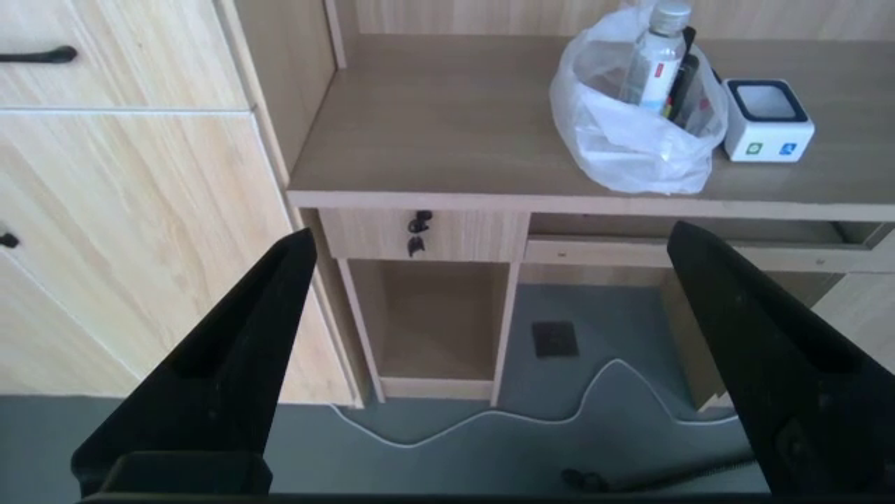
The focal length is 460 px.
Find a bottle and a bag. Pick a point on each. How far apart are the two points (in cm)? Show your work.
Bottle: at (660, 46), depth ≈ 53.2 cm
Bag: at (638, 154), depth ≈ 54.6 cm
Difference across the image ≈ 12.5 cm
Depth difference = 54.6 - 53.2 = 1.4 cm
Total distance = sqrt(difference across the image^2 + depth difference^2) = sqrt(12.5^2 + 1.4^2) = 12.6 cm
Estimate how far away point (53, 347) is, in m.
0.88
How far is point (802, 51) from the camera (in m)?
0.85
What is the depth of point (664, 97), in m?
0.57
